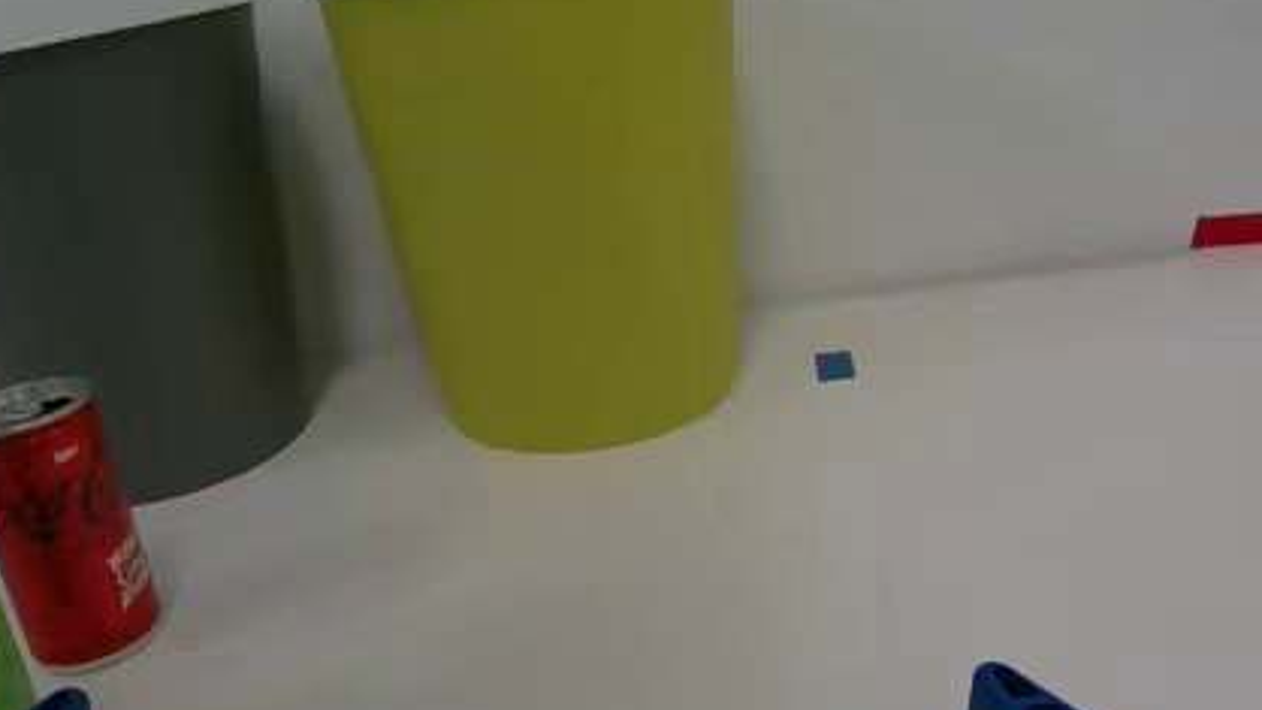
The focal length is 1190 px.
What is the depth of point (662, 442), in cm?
57.0
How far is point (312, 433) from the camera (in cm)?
65.6
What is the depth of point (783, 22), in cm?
65.5
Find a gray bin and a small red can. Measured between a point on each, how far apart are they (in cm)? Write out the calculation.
Gray bin: at (131, 216), depth ≈ 54.4 cm
Small red can: at (40, 475), depth ≈ 42.8 cm
Difference in the image plane ≈ 10.9 cm
Depth difference = 54.4 - 42.8 = 11.6 cm
Straight-line distance = sqrt(difference in the image plane^2 + depth difference^2) = sqrt(10.9^2 + 11.6^2) = 15.9 cm
